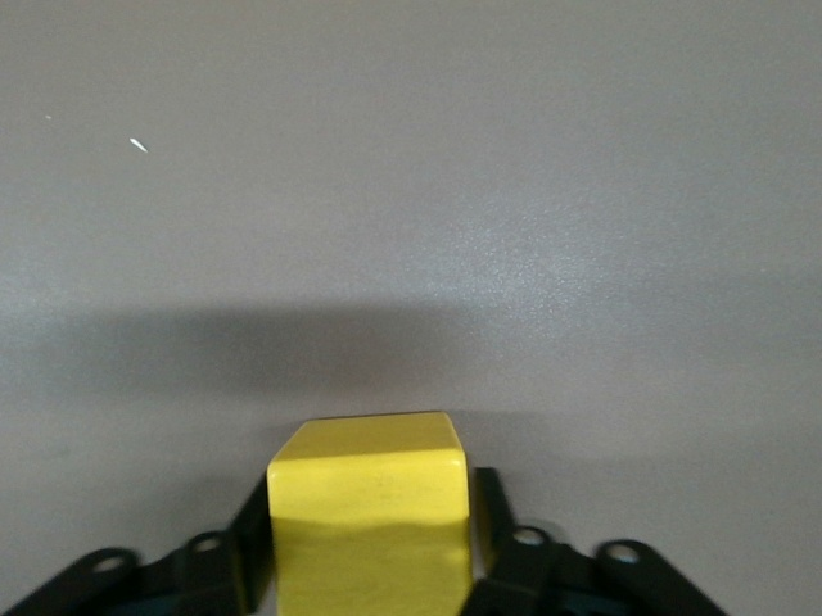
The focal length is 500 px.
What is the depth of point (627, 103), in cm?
17.1
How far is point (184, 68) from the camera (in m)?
0.170
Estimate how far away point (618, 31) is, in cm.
17.1
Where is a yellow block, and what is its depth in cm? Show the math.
Position in the image: (369, 490)
Opposite edges: (273, 521), (468, 512)
Size in the image = sqrt((468 - 273)^2 + (521 - 512)^2) = 195 px
Real size: about 4.9 cm
Depth = focal length * real size / size in the image = 500 * 4.9 / 195 = 12.6 cm
